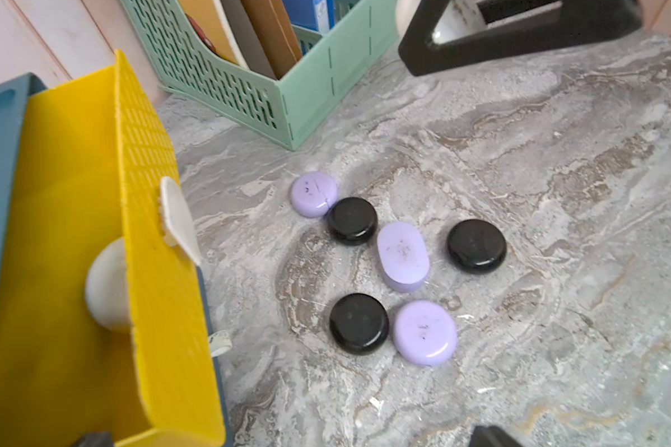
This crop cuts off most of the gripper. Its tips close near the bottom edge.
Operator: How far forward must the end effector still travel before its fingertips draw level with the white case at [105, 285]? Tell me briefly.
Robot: Approximately 83 mm.
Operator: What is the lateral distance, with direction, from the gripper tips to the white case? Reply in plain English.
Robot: 86 mm to the left to line up with the white case.
